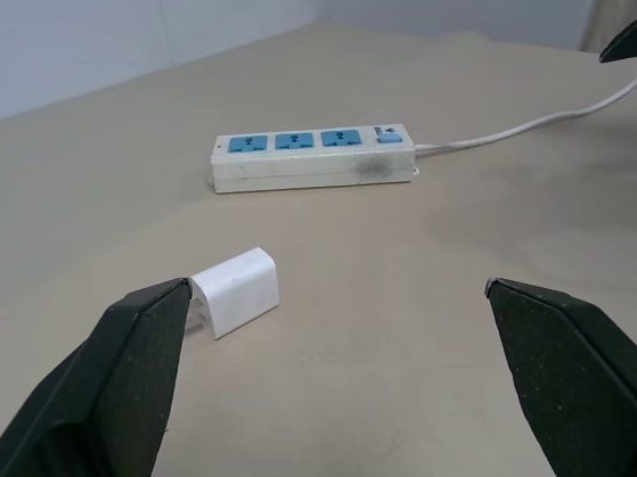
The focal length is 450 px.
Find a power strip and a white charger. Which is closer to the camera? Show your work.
Power strip: at (366, 155), depth ≈ 38.6 cm
White charger: at (234, 292), depth ≈ 26.3 cm
Compare the depths: 26.3 < 38.6
Closer: white charger
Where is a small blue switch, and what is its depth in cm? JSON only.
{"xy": [386, 138], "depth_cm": 39.8}
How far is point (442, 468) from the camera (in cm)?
20.5
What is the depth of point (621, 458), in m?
0.06
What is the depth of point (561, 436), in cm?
7.5
